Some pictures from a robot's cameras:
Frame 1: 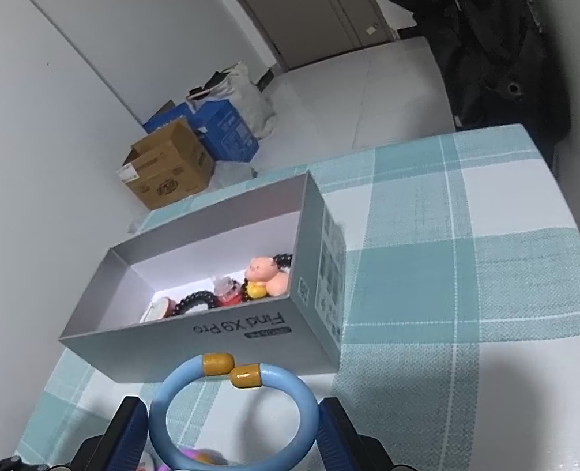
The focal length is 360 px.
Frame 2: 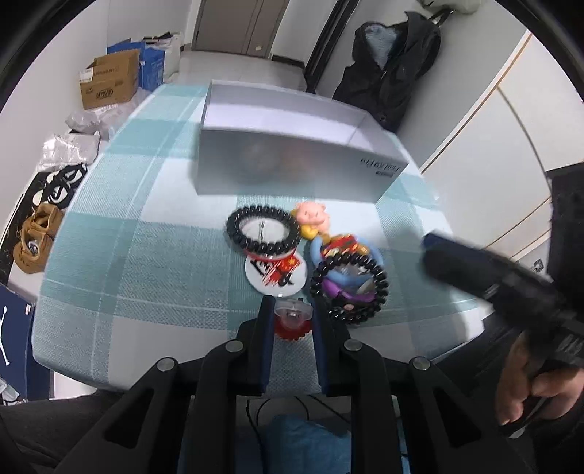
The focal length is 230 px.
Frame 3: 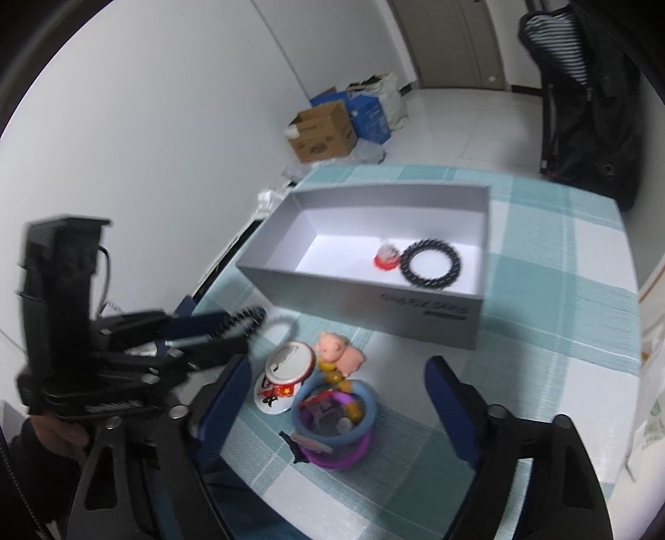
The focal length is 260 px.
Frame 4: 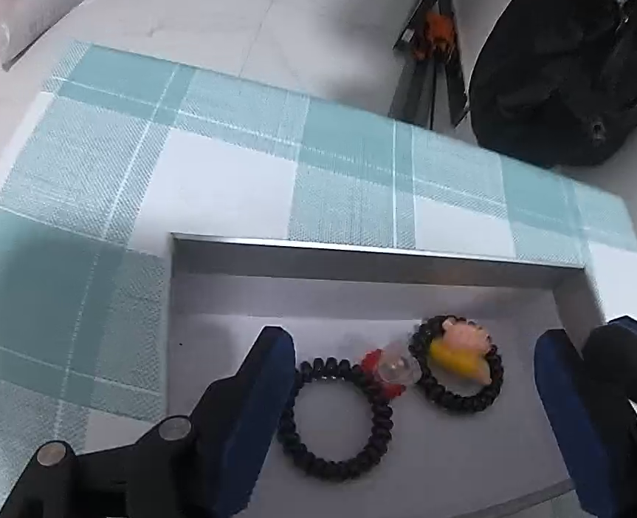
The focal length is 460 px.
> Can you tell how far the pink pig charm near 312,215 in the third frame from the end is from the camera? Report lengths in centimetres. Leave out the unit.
17
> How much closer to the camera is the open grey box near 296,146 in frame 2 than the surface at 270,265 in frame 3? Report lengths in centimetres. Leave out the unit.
8
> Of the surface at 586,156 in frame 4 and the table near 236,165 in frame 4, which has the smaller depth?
table near 236,165 in frame 4
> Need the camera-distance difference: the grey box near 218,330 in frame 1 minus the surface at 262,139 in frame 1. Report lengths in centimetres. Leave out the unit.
-148
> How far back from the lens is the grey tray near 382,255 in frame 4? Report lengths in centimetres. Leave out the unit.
16
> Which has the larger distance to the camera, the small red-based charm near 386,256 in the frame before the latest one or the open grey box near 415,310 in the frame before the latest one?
small red-based charm
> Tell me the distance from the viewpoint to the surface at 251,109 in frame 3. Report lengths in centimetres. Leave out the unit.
89
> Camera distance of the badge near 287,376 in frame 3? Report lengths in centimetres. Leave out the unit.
19
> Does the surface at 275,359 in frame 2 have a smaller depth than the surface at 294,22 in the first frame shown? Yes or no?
Yes
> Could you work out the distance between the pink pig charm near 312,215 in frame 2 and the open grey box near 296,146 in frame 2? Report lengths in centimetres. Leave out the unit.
5
